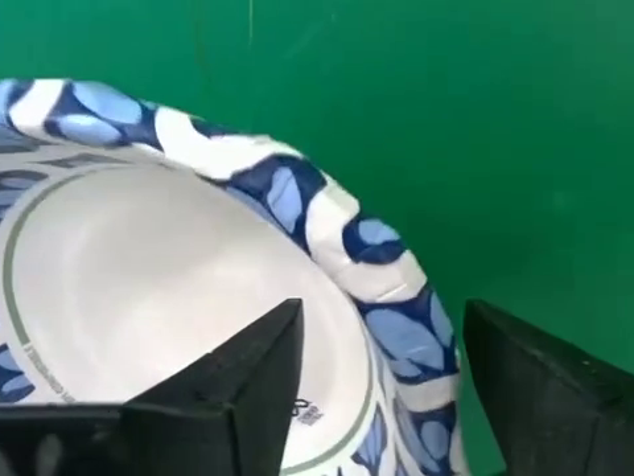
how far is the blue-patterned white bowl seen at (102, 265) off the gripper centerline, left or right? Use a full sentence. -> Centering the tool tip on the blue-patterned white bowl seen at (102, 265) calls for a sideways translation of 88 millimetres to the left.
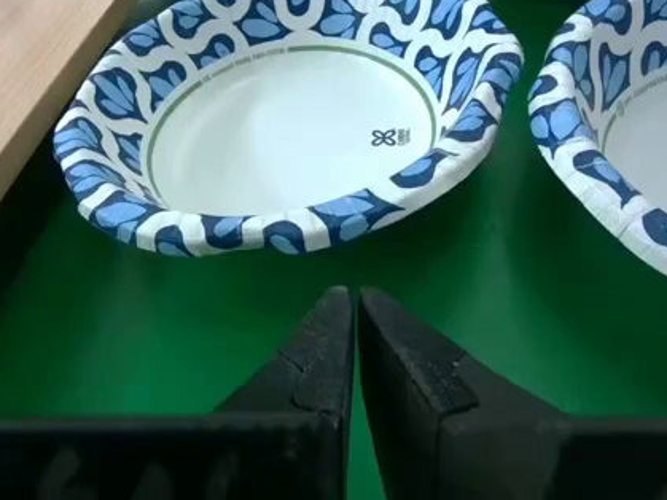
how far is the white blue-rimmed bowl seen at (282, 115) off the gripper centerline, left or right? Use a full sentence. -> Centering the tool tip on the white blue-rimmed bowl seen at (282, 115) calls for a sideways translation of 22 millimetres to the left.
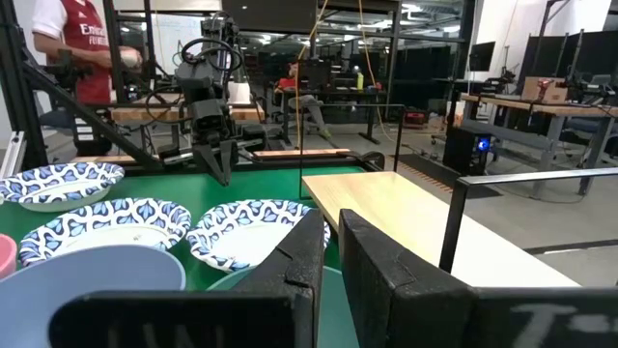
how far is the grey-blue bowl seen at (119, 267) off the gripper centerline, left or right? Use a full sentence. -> Centering the tool tip on the grey-blue bowl seen at (119, 267) calls for a sideways translation of 191 millimetres to the left.
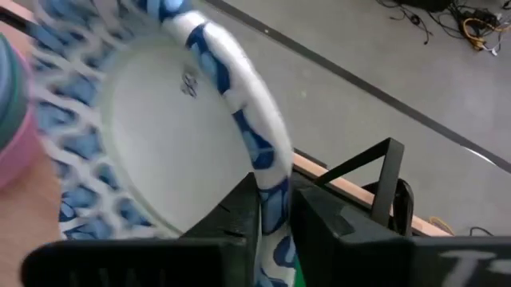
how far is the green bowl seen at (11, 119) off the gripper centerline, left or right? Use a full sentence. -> Centering the tool tip on the green bowl seen at (11, 119) calls for a sideways translation of 169 millimetres to the left.
